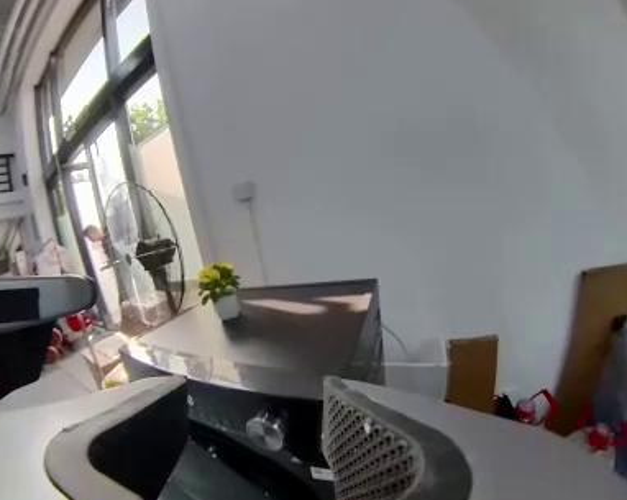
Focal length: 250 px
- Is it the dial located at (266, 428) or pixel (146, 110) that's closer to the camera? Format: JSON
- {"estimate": "dial located at (266, 428)"}
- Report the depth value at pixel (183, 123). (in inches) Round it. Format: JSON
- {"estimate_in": 45}
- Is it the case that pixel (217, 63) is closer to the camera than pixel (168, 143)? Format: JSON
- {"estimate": true}
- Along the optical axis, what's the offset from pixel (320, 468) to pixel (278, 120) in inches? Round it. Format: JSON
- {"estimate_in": 27}
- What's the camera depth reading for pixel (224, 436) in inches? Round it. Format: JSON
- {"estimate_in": 14}
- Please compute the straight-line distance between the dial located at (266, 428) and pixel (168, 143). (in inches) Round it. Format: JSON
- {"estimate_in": 79}
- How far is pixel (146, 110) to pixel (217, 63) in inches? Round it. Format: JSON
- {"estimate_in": 46}
